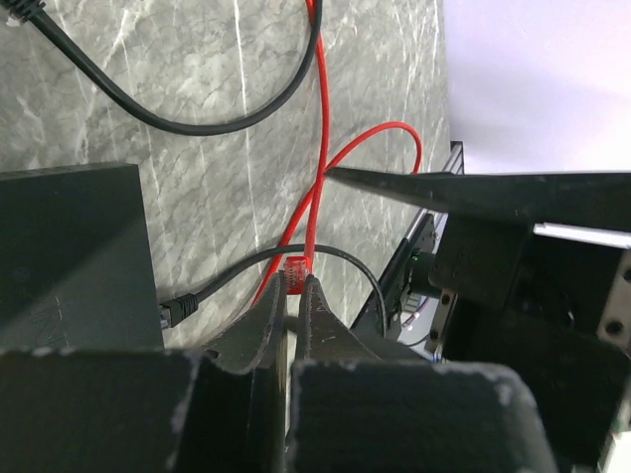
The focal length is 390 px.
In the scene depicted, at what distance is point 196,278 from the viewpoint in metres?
0.25

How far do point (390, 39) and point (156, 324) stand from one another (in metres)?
0.37

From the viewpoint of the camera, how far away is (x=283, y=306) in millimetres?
111

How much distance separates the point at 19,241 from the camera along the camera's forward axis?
0.14 meters

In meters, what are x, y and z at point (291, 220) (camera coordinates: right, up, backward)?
(-0.020, 0.013, -0.320)

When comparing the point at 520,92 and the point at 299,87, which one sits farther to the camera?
the point at 520,92

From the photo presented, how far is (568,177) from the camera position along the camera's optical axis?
0.14 metres

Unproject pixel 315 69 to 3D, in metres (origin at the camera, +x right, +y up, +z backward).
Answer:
(0.000, 0.136, -0.315)

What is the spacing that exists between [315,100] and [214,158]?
0.391ft

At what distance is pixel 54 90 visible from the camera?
0.540 feet

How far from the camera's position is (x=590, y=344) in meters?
0.14

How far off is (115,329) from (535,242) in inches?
7.63

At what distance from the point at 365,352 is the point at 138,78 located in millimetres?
184

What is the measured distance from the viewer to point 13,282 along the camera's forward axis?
0.14 m

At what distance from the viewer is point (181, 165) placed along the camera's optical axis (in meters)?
0.22

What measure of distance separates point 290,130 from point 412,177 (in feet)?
0.55

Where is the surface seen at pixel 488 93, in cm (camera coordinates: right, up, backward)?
(28.0, 23.1, -62.9)

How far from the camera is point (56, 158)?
0.17 metres

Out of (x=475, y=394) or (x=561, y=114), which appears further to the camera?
(x=561, y=114)

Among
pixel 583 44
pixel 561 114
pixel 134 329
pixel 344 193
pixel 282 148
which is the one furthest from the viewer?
pixel 561 114

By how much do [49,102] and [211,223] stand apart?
0.11m

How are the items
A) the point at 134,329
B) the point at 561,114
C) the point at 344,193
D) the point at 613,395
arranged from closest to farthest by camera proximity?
the point at 613,395 < the point at 134,329 < the point at 344,193 < the point at 561,114

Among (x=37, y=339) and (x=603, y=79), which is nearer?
(x=37, y=339)
